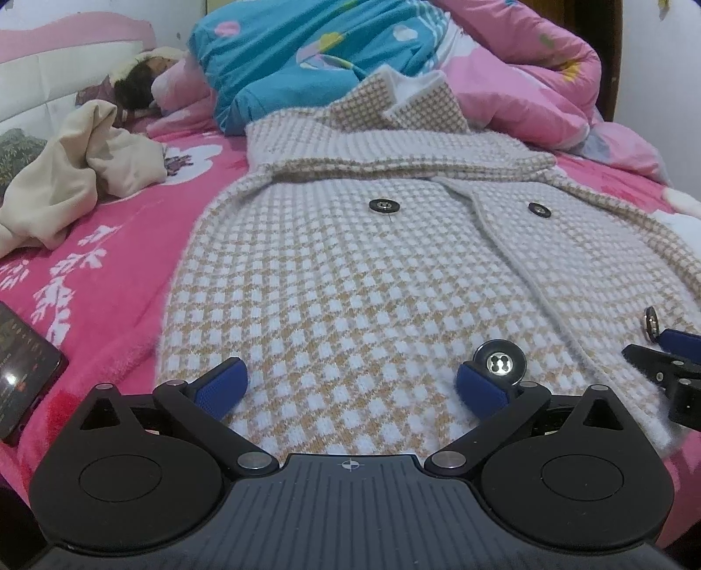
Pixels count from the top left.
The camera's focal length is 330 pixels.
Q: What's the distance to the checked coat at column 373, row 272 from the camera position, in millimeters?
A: 195
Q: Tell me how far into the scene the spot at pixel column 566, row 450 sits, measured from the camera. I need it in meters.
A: 0.057
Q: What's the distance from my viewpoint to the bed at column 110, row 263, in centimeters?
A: 21.1
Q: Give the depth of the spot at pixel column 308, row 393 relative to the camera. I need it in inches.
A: 5.1
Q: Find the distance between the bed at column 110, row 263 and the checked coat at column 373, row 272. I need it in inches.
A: 8.1
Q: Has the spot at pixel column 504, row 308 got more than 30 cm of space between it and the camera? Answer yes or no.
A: No.
